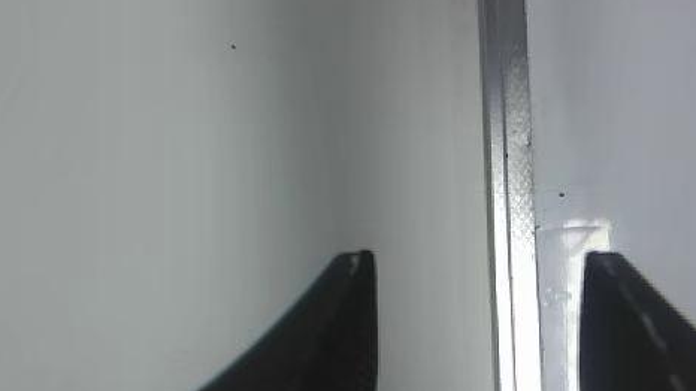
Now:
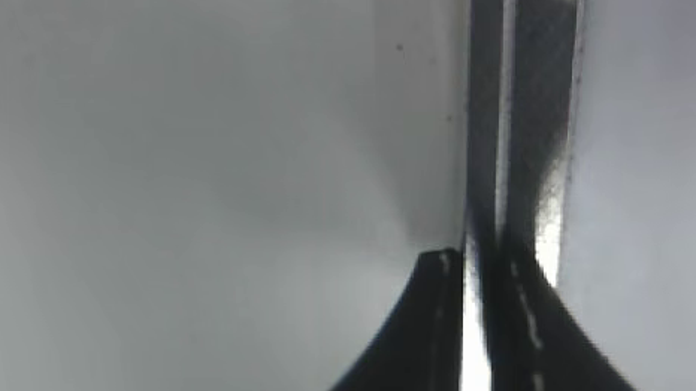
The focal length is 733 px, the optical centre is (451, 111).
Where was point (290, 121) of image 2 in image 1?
[411, 43]
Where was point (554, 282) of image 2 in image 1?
[523, 117]
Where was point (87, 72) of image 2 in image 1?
[337, 26]
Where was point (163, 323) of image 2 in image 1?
[354, 141]
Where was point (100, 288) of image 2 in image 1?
[330, 123]
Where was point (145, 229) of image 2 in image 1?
[351, 93]
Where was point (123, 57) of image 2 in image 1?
[351, 19]
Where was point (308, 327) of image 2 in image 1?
[416, 143]
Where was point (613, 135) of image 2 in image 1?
[539, 44]
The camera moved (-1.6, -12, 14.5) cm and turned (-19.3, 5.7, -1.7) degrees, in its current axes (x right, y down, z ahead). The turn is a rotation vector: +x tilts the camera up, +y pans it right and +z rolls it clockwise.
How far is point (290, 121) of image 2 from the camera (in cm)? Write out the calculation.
In image 1: (411, 43)
Lens distortion: small
With the camera's turn undone = (411, 43) rotated by (19.3, -5.7, 1.7) degrees = (335, -230)
Disparity in y = -230 - 121 = -351 px
Pixels from centre = -230 - 111 = -341 px
Depth = (focal length * move down - pixels from centre * move ahead) / disparity = (733 * (-12) - (-341) * 14.5) / (-351) = (-8796 - (-4944.5)) / (-351) = -3851.5 / (-351) = 11.0 cm
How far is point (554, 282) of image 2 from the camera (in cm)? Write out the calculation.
In image 1: (523, 117)
Lens distortion: small
With the camera's turn undone = (523, 117) rotated by (19.3, -5.7, 1.7) degrees = (455, -137)
Disparity in y = -137 - 282 = -419 px
Pixels from centre = -137 - 111 = -248 px
Depth = (focal length * move down - pixels from centre * move ahead) / disparity = (733 * (-12) - (-248) * 14.5) / (-419) = (-8796 - (-3596)) / (-419) = -5200 / (-419) = 12.4 cm
